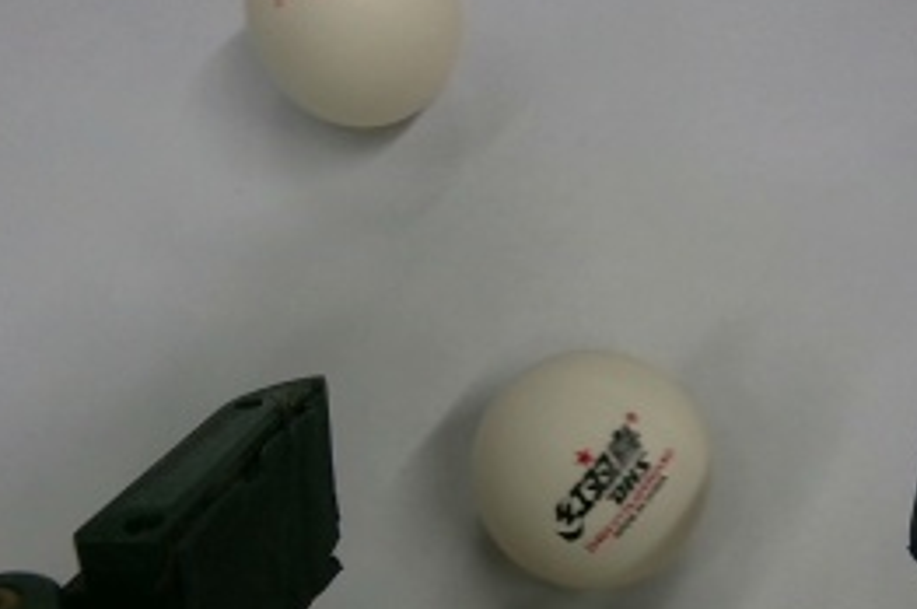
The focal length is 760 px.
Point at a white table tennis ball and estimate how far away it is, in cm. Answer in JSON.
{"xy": [589, 442], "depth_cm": 11.2}
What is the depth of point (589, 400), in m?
0.12
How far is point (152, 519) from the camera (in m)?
0.07
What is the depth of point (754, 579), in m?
0.15
